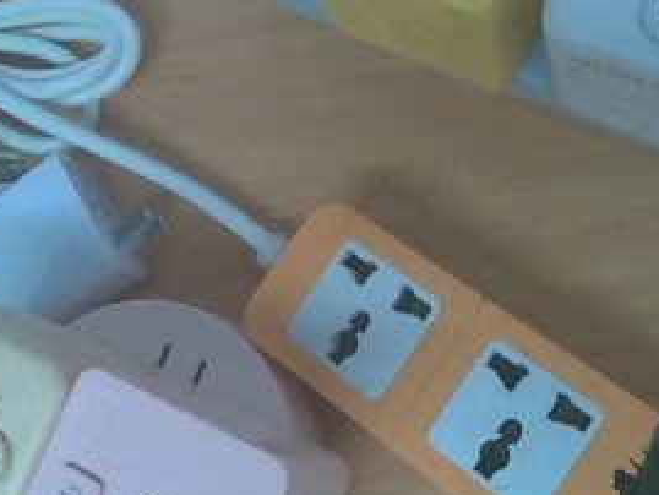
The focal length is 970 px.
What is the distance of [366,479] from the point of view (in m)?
0.303

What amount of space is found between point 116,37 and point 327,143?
0.085 metres

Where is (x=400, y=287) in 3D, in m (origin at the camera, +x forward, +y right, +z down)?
(0.279, 0.020, 0.011)

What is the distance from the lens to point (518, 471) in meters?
0.263

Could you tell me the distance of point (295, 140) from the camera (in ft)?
1.079

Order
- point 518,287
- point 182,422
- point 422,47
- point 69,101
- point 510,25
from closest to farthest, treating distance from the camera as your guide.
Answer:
point 182,422, point 510,25, point 422,47, point 518,287, point 69,101

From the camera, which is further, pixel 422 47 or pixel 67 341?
pixel 422 47

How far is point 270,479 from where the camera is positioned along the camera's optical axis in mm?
221

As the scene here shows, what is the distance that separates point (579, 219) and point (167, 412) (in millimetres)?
142

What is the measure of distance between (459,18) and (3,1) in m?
0.216

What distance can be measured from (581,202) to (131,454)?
15.6 cm

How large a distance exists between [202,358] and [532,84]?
0.416 ft

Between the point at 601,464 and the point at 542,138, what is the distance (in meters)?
0.101

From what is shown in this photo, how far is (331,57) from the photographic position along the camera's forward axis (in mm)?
331

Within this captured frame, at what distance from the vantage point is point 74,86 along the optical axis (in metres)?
0.333

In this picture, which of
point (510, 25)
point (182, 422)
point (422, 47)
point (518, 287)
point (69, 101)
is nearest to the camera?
point (182, 422)

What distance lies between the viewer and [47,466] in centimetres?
23.3

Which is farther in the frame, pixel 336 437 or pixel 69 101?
pixel 69 101

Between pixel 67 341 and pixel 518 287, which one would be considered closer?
pixel 67 341

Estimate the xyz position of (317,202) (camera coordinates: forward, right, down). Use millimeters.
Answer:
(322, -4, -15)

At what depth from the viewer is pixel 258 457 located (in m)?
0.223

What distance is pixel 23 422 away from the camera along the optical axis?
0.237 metres

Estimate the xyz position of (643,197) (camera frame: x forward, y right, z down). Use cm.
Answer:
(29.8, 9.3, -1.6)
